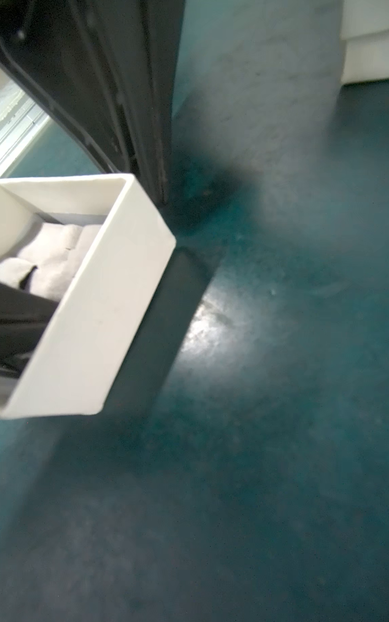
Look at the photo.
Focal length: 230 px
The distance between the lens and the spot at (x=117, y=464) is 7.1 cm.
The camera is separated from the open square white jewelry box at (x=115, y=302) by 7.6 cm.
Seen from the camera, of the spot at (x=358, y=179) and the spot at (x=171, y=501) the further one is the spot at (x=358, y=179).
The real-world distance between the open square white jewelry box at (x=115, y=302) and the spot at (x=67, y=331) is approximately 1.7 cm.
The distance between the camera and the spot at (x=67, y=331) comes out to 6.5 cm.
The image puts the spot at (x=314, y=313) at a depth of 7.1 cm.
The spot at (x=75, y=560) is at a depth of 6.4 cm.
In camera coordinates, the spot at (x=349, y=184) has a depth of 8.5 cm.
